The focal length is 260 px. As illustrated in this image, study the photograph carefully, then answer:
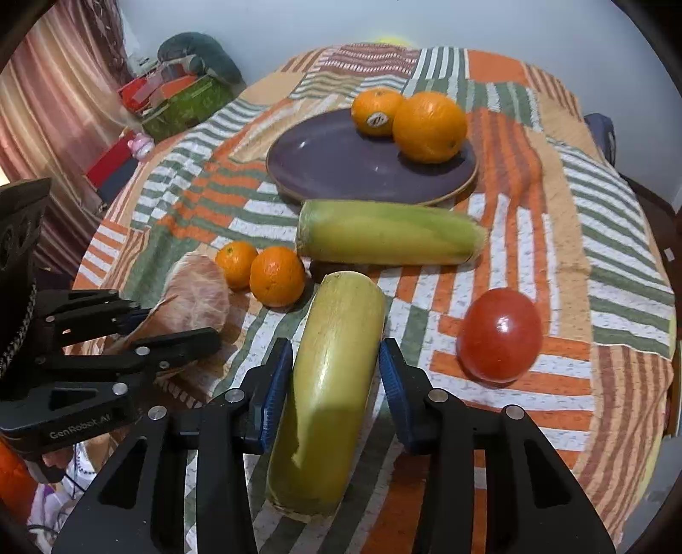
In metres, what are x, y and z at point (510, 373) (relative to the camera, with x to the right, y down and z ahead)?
(0.085, 0.044, 0.100)

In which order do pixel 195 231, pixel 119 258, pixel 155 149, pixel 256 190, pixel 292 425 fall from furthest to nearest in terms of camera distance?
1. pixel 155 149
2. pixel 119 258
3. pixel 256 190
4. pixel 195 231
5. pixel 292 425

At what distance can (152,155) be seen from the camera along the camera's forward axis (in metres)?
0.324

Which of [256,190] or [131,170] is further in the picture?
[131,170]

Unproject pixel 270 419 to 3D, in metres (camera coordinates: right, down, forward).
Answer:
(-0.020, 0.042, 0.072)

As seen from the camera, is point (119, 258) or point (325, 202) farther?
point (119, 258)

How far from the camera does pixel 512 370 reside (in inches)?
3.91

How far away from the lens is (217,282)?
14.4cm

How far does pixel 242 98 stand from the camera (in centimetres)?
37.1

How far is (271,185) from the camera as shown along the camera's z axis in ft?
0.772

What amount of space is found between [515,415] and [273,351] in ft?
0.308

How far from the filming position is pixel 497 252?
0.158m

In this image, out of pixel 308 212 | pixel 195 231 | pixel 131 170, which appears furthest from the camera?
pixel 131 170

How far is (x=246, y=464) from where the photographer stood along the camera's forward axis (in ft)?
0.348

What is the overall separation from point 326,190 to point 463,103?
259mm

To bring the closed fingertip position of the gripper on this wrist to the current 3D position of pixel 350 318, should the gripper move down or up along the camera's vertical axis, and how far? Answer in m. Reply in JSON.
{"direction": "up", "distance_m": 0.022}

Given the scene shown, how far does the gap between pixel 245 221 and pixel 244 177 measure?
0.201 feet

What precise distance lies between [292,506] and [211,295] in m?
0.116

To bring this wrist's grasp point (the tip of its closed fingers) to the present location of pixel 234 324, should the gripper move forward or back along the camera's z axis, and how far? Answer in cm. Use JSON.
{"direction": "forward", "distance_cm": 3.1}

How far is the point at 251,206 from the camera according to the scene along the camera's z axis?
22.5 cm

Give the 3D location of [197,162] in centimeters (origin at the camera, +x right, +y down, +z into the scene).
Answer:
(-17.3, -15.2, 27.8)

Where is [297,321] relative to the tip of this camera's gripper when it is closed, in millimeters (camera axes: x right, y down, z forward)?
(-23, -13, 25)

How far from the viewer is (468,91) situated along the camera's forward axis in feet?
0.911

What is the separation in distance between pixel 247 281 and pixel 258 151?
18.6 cm

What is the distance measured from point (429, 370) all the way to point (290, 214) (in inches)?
6.14

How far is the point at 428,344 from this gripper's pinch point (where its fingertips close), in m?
0.052

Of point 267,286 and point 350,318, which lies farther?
point 267,286
